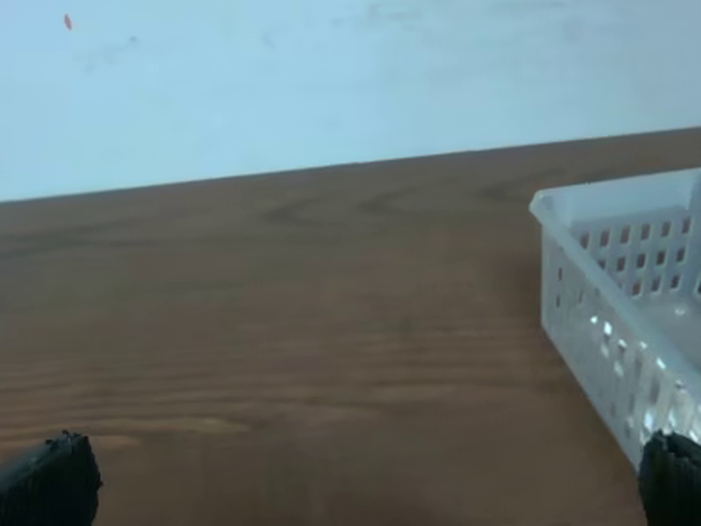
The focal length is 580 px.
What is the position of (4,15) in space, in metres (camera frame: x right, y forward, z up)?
(-0.305, 0.515, 0.218)

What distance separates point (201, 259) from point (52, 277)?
0.397 feet

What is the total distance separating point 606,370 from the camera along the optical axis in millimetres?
286

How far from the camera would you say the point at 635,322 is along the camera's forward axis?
244 millimetres

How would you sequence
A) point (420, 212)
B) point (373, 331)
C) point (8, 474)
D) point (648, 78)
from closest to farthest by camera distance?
point (8, 474) → point (373, 331) → point (420, 212) → point (648, 78)

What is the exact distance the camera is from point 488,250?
1.490 ft

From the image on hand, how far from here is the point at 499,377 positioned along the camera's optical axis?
0.338 m

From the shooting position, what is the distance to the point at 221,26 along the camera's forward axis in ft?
1.747

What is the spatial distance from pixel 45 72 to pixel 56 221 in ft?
0.454

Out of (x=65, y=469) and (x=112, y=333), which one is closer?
(x=65, y=469)

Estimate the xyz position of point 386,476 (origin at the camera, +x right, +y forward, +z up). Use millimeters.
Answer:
(18, 288, -105)

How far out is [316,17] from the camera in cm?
53.4

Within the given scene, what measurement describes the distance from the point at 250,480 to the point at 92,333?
0.600 feet

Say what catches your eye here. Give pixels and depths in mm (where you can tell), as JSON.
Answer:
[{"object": "pale wall", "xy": [321, 43], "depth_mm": 547}, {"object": "clear basket", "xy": [628, 324]}]

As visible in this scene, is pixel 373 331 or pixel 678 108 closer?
pixel 373 331

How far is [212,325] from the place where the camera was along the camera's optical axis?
404 mm

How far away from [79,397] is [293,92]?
0.346 meters

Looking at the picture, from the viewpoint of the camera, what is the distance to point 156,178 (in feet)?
2.000
